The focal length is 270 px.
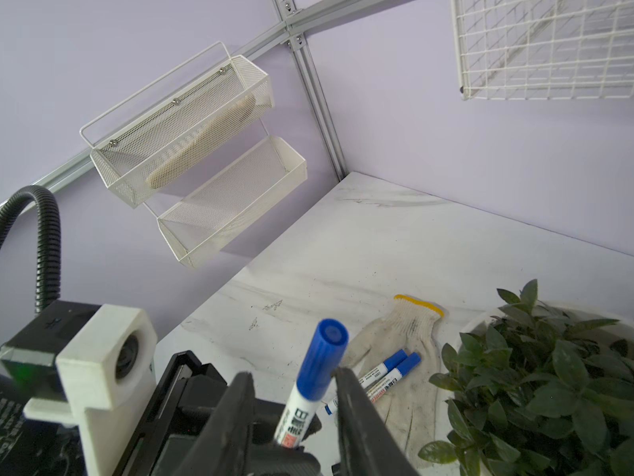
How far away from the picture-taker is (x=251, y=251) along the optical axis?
75.0cm

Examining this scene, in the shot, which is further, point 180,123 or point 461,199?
point 461,199

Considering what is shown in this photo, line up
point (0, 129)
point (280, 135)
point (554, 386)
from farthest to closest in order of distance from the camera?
1. point (280, 135)
2. point (0, 129)
3. point (554, 386)

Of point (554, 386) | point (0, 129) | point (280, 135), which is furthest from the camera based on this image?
point (280, 135)

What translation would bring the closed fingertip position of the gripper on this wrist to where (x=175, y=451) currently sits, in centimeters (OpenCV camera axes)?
(-6.2, 5.4, 3.7)

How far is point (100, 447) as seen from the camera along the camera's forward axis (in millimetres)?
116

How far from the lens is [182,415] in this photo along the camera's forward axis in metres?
0.151

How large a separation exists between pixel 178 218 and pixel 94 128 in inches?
8.62

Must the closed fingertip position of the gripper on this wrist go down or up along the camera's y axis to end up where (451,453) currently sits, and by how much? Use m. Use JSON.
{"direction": "down", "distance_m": 0.089}

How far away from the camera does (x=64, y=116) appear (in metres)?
0.425

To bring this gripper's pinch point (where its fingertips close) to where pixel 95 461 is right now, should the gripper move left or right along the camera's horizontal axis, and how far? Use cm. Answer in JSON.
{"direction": "left", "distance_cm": 9.2}

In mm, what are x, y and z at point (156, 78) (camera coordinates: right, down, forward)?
(-314, -291, 483)

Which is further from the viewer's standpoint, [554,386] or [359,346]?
[359,346]

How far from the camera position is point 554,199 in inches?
16.83

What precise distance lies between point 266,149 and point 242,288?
327mm

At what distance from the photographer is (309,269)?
605 millimetres

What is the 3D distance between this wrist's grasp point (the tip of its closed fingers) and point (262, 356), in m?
0.451

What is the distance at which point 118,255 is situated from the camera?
55.6cm

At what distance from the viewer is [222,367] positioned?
1.706ft

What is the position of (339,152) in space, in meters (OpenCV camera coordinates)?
(0.062, -0.236, 0.785)

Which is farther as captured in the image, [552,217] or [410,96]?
[410,96]

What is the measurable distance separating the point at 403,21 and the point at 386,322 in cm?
44.6

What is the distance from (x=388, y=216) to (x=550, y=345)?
0.434 meters

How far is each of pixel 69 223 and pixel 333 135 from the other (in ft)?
2.130

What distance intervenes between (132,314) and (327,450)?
0.362 m

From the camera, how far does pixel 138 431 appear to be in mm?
143

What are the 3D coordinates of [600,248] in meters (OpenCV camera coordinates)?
(0.397, 0.013, 0.419)
